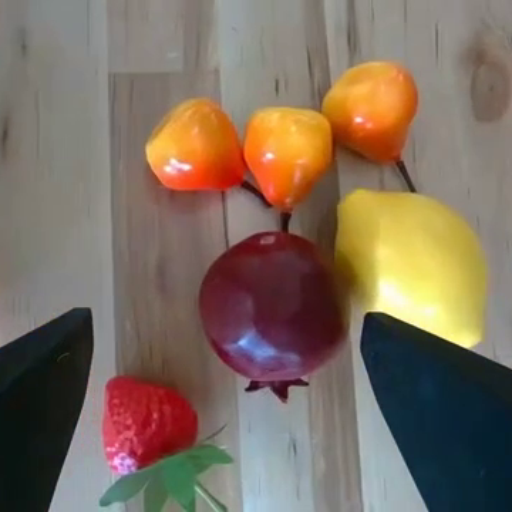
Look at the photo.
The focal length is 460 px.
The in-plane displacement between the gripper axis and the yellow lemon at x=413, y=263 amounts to 0.06 m right and 0.01 m up.
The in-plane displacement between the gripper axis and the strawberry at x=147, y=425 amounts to 0.02 m left and 0.04 m down.
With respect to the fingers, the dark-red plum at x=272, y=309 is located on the right.
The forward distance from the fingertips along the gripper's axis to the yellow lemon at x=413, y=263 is 0.03 m.
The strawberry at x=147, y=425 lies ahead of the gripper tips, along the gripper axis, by 0.02 m.
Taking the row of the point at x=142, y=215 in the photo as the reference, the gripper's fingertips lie below it.
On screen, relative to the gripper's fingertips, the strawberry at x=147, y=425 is lower.
